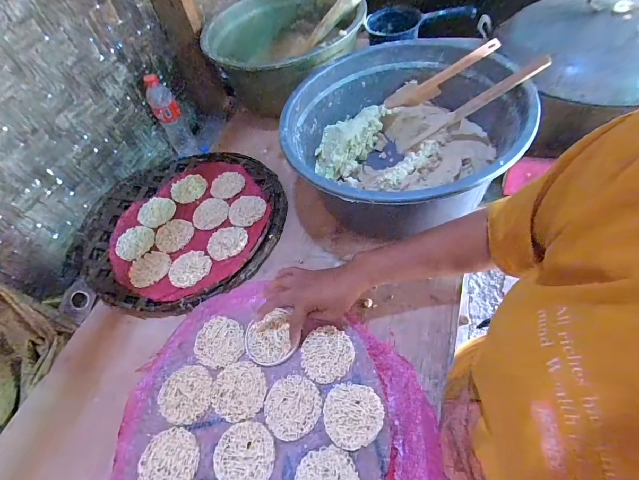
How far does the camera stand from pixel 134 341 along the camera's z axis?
0.61 metres

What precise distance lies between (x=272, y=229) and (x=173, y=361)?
29.2cm

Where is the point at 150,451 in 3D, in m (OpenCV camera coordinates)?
(-0.235, 0.293, 0.462)

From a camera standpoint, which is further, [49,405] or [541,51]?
[541,51]

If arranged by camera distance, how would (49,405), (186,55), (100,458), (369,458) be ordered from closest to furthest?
(369,458)
(100,458)
(49,405)
(186,55)

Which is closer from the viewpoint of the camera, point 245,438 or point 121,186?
point 245,438

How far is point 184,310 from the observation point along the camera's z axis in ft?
1.96

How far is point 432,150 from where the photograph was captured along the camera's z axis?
2.013ft

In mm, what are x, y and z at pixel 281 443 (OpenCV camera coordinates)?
(-51, 274, 448)

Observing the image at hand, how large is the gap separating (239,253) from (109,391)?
12.29 inches

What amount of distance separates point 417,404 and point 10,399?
0.69 m

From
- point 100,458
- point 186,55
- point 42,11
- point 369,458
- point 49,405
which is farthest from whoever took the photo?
point 186,55

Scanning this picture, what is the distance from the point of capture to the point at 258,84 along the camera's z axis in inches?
31.96

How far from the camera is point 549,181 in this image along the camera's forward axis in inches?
12.59

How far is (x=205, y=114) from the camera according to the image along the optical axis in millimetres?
1110

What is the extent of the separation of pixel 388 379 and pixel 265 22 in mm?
1052

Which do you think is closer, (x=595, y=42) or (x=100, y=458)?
(x=100, y=458)

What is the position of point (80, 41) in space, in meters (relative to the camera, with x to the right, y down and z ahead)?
(-0.527, -0.438, 0.737)

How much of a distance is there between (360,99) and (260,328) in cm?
53.9

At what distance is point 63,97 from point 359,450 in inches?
35.07

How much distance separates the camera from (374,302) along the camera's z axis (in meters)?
0.57

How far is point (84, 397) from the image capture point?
1.817 ft

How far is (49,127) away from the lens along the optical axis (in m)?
0.71
